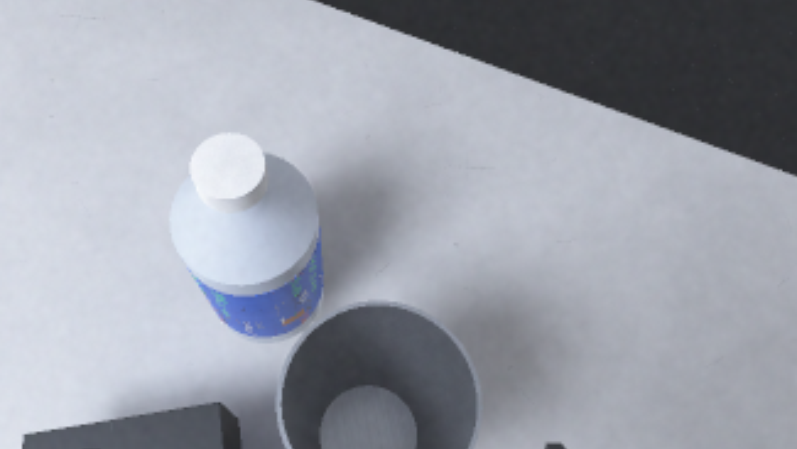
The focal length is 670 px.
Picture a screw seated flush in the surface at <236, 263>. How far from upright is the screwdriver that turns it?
56 degrees.

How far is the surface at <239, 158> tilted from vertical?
90 degrees.

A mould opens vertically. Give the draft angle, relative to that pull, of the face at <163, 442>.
90 degrees.

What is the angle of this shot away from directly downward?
24 degrees.

